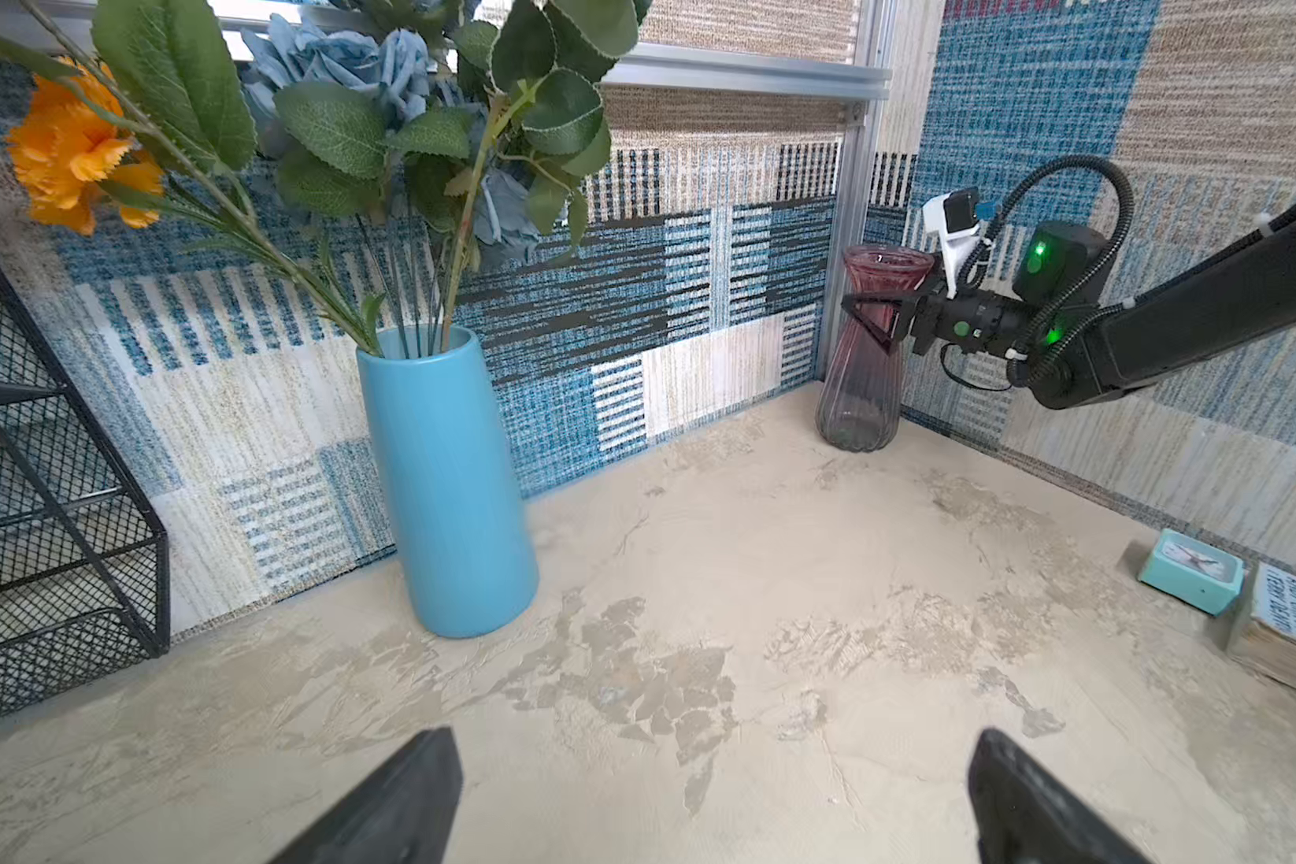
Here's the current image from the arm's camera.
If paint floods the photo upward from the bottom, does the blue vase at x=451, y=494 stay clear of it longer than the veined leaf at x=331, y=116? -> No.
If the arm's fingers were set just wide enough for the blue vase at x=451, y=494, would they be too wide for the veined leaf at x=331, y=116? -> Yes.
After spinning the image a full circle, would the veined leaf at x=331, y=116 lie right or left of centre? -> Left.
